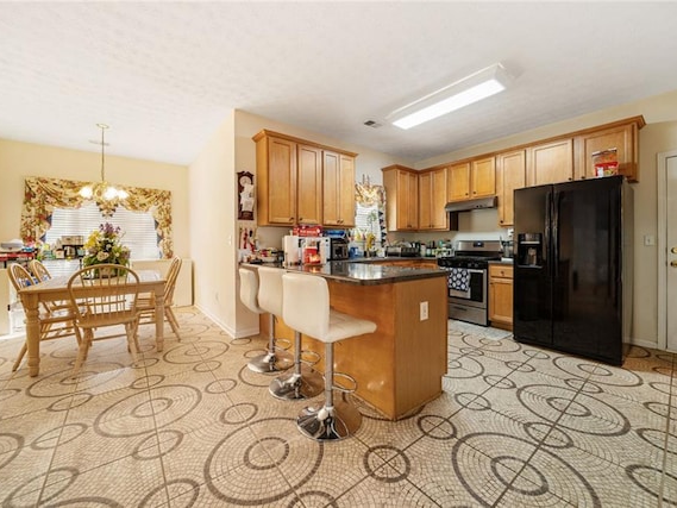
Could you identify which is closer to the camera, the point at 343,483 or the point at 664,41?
the point at 343,483

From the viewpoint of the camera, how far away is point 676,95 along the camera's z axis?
3005mm

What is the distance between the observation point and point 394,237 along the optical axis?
5.47 metres

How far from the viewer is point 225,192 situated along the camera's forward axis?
12.6ft

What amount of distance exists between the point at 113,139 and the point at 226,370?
402 centimetres

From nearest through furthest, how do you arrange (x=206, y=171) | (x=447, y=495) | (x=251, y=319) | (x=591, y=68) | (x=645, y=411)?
(x=447, y=495) → (x=645, y=411) → (x=591, y=68) → (x=251, y=319) → (x=206, y=171)

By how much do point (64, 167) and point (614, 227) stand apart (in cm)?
735

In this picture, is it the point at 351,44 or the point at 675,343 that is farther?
the point at 675,343

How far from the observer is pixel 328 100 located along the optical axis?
331 cm

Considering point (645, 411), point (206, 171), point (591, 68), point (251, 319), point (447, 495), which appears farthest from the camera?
point (206, 171)

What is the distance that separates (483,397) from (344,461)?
121 centimetres

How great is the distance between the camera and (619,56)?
8.14ft

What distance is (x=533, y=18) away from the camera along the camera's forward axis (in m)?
2.08

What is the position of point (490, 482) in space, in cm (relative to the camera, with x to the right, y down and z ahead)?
(73, 109, 139)

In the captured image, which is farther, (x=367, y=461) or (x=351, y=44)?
(x=351, y=44)

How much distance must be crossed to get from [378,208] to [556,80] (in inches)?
112

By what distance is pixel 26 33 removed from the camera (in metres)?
2.28

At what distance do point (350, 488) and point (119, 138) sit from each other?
528 centimetres

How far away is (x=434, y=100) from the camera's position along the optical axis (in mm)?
3028

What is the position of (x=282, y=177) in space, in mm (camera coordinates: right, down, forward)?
(-688, -943, 3664)

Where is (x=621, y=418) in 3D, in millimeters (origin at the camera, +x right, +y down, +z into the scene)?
(1858, 1076, 1882)

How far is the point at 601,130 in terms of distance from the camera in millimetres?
3293

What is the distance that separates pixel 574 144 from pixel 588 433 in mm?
3267
